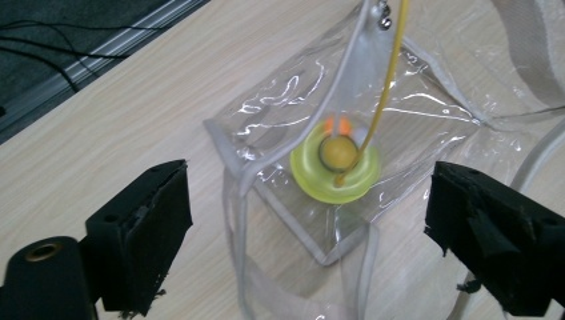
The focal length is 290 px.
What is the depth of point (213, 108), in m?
0.343
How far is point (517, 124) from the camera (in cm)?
32.8
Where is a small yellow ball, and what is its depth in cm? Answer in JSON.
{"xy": [337, 148], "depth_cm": 28.9}
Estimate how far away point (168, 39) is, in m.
0.365
